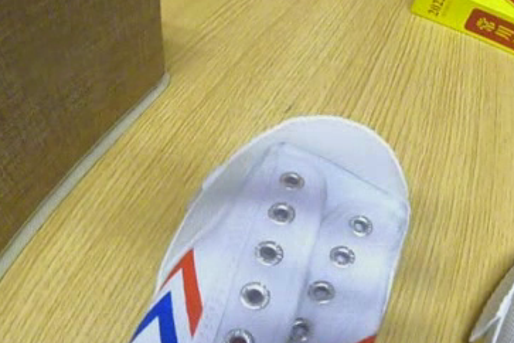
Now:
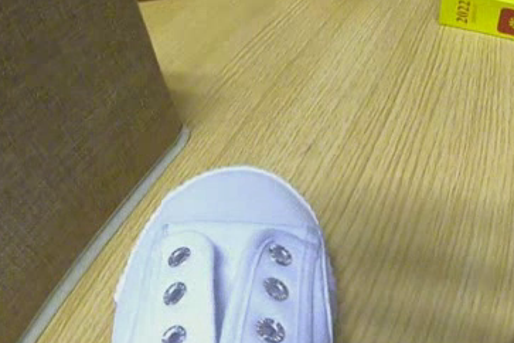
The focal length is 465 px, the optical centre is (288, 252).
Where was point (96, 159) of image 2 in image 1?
[87, 93]
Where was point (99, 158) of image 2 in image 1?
[90, 92]
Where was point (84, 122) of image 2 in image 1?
[86, 53]
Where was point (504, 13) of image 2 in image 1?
[475, 13]
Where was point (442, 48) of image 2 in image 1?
[412, 35]
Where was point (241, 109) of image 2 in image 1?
[221, 63]
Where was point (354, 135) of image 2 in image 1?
[330, 103]
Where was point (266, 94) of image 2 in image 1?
[244, 53]
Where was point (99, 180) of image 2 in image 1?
[84, 116]
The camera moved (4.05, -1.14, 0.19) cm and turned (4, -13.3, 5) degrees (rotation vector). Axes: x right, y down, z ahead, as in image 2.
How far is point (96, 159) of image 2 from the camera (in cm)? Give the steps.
Match in image 1: (87, 93)
Lens distortion: too large to triangulate
Depth by eye ≈ 20.6 cm
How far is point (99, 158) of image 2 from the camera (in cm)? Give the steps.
Match in image 1: (90, 92)
Lens distortion: too large to triangulate
Depth by eye ≈ 20.7 cm
